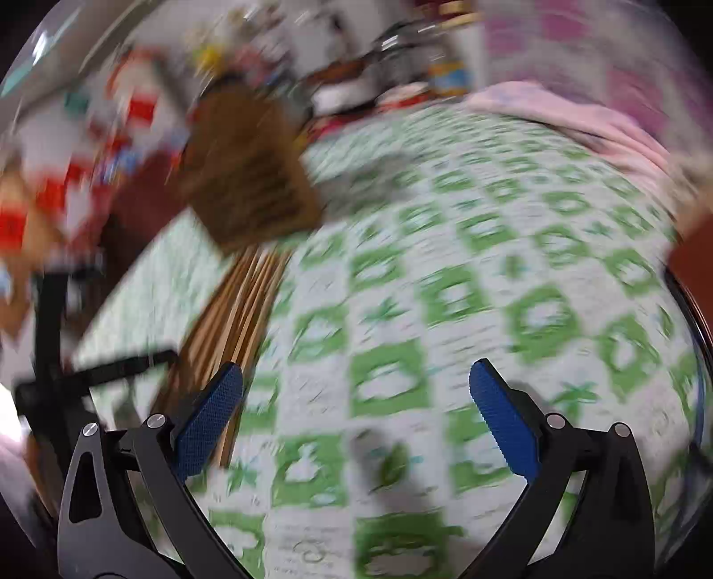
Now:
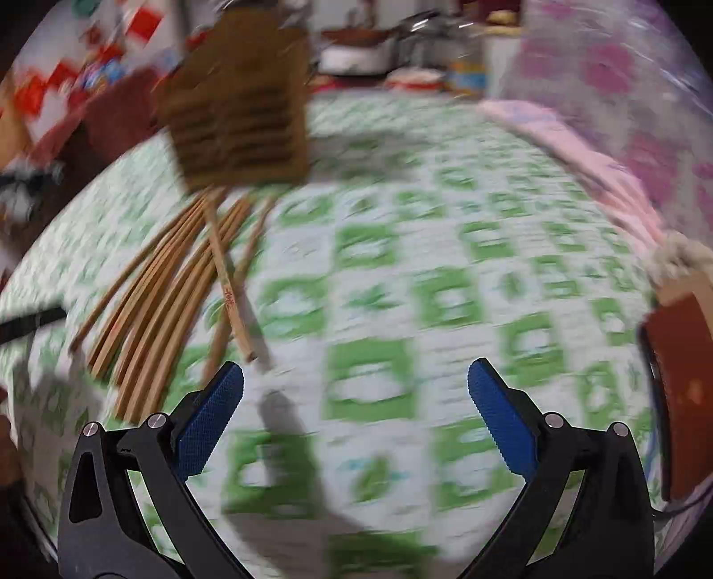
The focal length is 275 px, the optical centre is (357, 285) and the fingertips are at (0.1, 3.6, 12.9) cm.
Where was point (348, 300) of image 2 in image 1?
[363, 317]
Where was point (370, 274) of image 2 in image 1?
[380, 291]
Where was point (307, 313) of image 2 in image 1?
[331, 335]
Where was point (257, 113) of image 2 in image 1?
[261, 177]
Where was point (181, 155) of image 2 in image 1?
[209, 226]
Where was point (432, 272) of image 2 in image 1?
[435, 275]
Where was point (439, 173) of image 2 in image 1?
[436, 182]
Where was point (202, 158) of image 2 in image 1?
[227, 225]
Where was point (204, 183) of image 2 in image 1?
[235, 246]
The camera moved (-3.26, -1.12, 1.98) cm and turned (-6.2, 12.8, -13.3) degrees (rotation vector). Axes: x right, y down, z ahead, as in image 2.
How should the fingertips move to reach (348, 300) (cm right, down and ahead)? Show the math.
Same point in image 1: (363, 317)
Lens distortion: small
Corrected for the turn = (363, 317) rotated by (6.2, -12.8, 13.3) degrees = (297, 281)
Parallax in x = 297 − 348 = -51 px
Pixels from centre = 297 − 357 = -60 px
Depth = (focal length × move right − pixels from centre × move ahead) / parallax = (275 × (-3.26) − (-60) × 1.98) / (-51) = (-896.5 − (-118.8)) / (-51) = -777.7 / (-51) = 15.2 cm
Right of the camera = (x − centre x) × depth / focal length = (348 − 357) × 15.2 / 275 = -0.5 cm
Down from the camera = (y − centre y) × depth / focal length = (300 − 285) × 15.2 / 275 = 0.8 cm
Offset = (right, down, depth) − fingertips = (-0.5, 0.8, 15.2) − (0.1, 3.6, 12.9) = (-0.6, -2.8, 2.3) cm
Between the fingers? no
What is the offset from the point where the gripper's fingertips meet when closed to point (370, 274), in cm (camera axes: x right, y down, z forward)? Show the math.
Same point in image 1: (380, 291)
Lens distortion: small
Corrected for the turn = (380, 291) rotated by (6.2, -12.8, 13.3) degrees = (320, 259)
Parallax in x = 320 − 370 = -50 px
Pixels from centre = 320 − 357 = -37 px
Depth = (focal length × move right − pixels from centre × move ahead) / parallax = (275 × (-3.26) − (-37) × 1.98) / (-50) = (-896.5 − (-73.26)) / (-50) = -823.24 / (-50) = 16.5 cm
Right of the camera = (x − centre x) × depth / focal length = (370 − 357) × 16.5 / 275 = 0.8 cm
Down from the camera = (y − centre y) × depth / focal length = (274 − 285) × 16.5 / 275 = -0.7 cm
Offset = (right, down, depth) − fingertips = (0.8, -0.7, 16.5) − (0.1, 3.6, 12.9) = (0.7, -4.3, 3.6) cm
Between the fingers? no
